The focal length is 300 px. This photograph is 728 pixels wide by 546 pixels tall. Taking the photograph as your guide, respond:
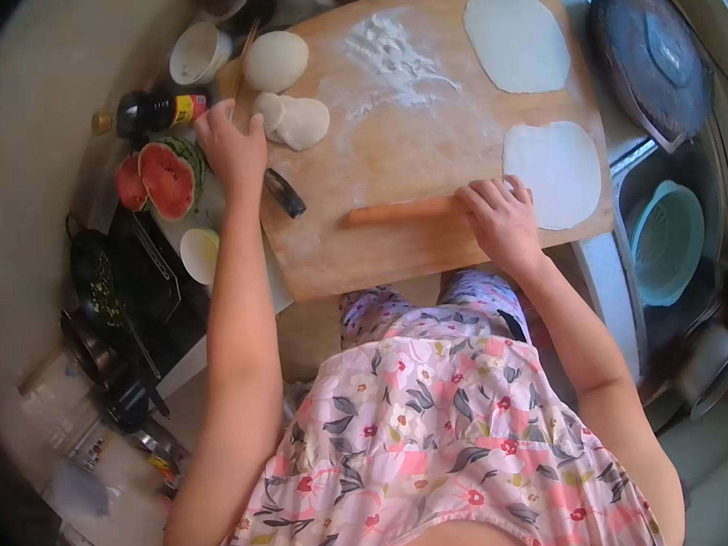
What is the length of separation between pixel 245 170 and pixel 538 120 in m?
0.393

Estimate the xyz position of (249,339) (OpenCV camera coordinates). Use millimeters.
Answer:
(-123, 71, 295)

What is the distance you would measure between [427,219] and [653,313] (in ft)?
2.468

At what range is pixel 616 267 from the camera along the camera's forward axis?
0.407 meters

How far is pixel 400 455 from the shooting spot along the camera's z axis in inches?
7.44

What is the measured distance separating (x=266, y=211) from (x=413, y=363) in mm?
351

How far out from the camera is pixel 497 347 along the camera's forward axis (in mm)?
270

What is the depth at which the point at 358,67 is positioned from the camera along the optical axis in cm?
34.3

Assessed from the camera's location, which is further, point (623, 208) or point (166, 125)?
point (623, 208)

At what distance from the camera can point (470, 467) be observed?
0.171m

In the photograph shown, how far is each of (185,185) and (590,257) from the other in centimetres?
71.8

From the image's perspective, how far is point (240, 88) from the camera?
0.375m

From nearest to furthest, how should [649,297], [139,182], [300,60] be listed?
[300,60] < [139,182] < [649,297]

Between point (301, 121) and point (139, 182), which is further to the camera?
point (139, 182)

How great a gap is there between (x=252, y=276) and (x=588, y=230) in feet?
1.579

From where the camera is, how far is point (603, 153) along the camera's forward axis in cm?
31.0

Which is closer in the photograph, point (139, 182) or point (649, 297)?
point (139, 182)

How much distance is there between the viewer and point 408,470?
0.185 meters

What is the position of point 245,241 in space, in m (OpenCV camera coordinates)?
(-0.130, -0.034, 0.304)

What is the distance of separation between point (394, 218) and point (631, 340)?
60.3 cm

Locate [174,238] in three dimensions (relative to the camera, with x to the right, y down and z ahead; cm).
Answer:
(-43.2, -7.6, 57.1)

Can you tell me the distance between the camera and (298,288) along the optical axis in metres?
0.504

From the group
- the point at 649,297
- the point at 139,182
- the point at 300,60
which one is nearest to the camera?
the point at 300,60
